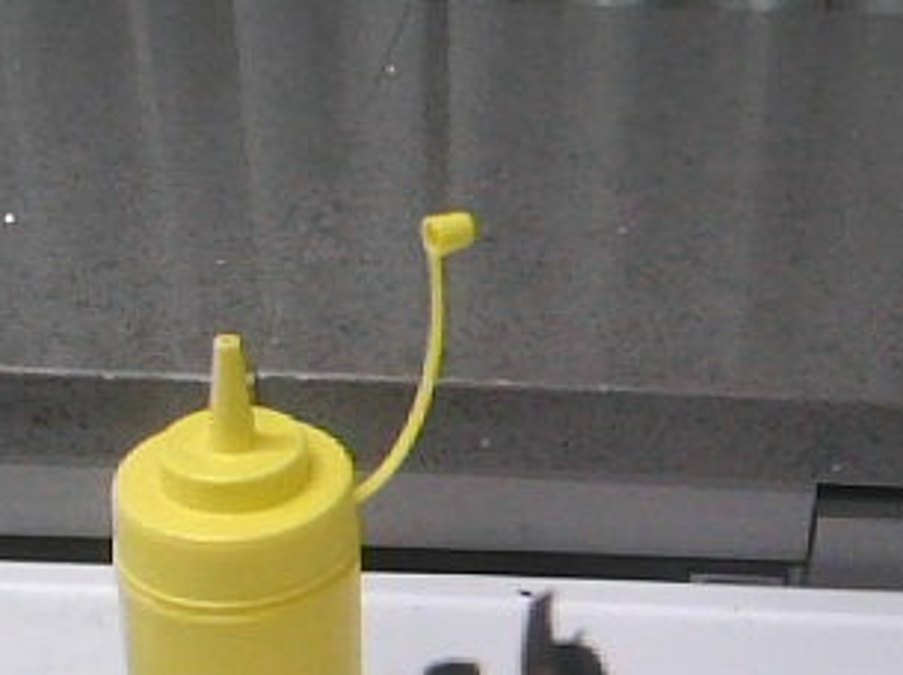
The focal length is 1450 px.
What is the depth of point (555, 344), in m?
0.599
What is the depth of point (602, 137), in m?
0.832
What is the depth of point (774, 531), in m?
0.606
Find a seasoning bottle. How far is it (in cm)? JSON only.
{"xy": [238, 504], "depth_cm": 35.7}
